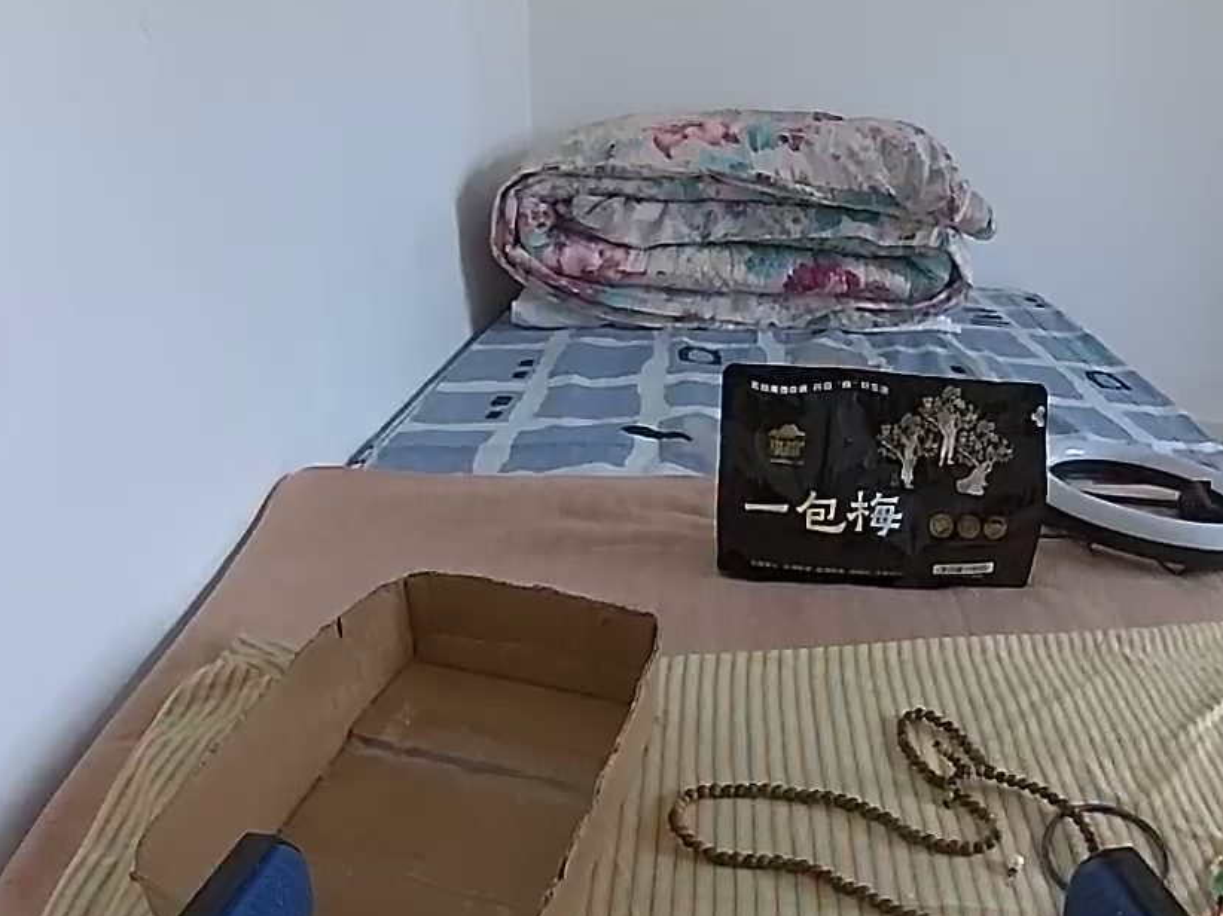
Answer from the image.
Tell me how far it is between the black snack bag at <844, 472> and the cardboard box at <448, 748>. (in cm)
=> 32.5 cm
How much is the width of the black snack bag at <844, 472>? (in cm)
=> 14.7 cm
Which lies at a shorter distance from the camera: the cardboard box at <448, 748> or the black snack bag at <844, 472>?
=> The cardboard box
